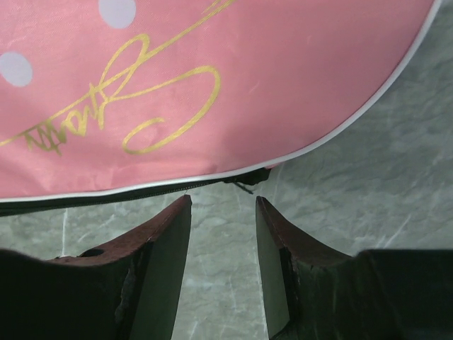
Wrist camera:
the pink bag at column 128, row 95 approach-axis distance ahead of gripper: 4.2cm
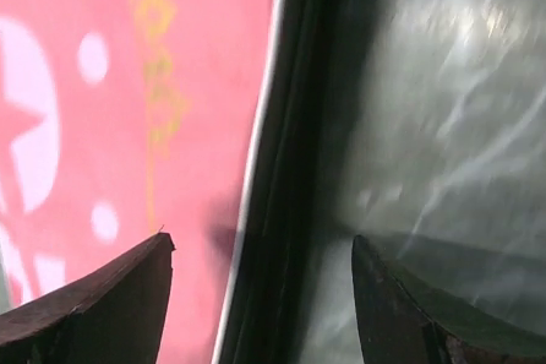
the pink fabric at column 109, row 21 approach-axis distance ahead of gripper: 7.1cm
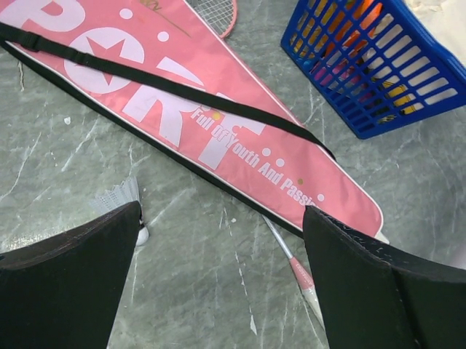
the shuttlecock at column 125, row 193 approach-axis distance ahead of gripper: 13.0cm
